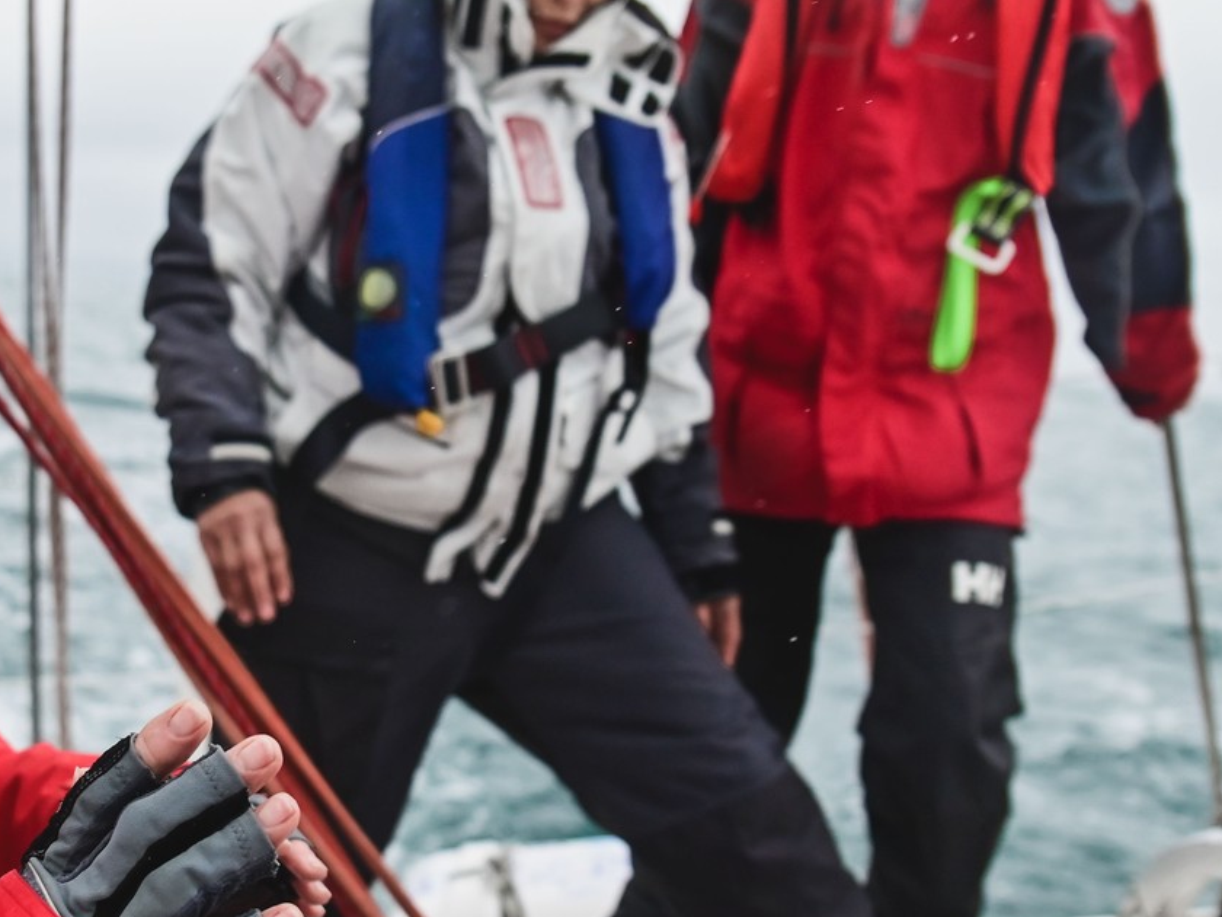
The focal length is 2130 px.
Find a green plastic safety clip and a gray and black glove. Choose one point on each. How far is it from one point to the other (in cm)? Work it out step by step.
Green plastic safety clip: at (975, 261), depth ~ 233.2 cm
Gray and black glove: at (162, 874), depth ~ 109.6 cm
Offset in the image plane ~ 89.1 cm
Depth offset = 233.2 - 109.6 = 123.6 cm
Distance = sqrt(offset in the image plane**2 + depth offset**2) = sqrt(89.1**2 + 123.6**2) = 152.4 cm
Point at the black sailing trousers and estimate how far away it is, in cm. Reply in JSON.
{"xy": [614, 761], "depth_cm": 213.3}
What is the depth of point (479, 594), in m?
2.12
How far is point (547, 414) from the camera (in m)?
2.07
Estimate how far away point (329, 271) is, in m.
2.07
